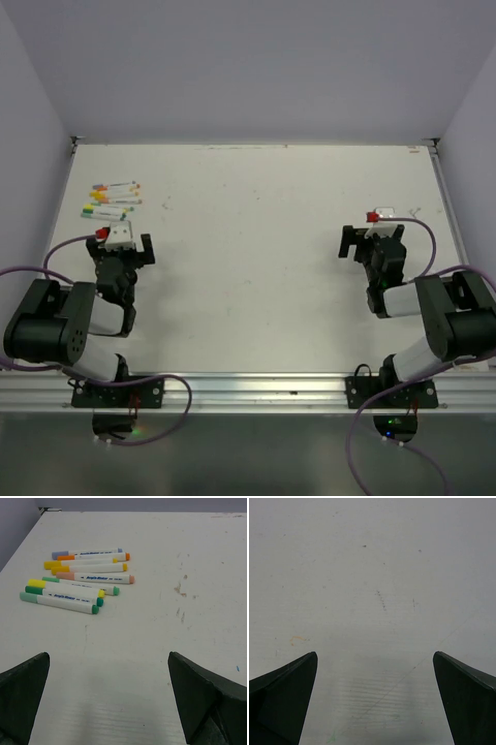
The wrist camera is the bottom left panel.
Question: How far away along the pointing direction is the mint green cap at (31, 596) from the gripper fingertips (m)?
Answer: 0.143 m

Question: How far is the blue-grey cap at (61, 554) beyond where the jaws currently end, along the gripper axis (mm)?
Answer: 239 mm

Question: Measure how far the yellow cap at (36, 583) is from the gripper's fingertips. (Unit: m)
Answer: 0.216 m

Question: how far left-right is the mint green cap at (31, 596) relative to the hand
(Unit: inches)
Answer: Left: 4.9 in

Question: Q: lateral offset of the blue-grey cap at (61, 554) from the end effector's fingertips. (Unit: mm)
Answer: Left: 98 mm

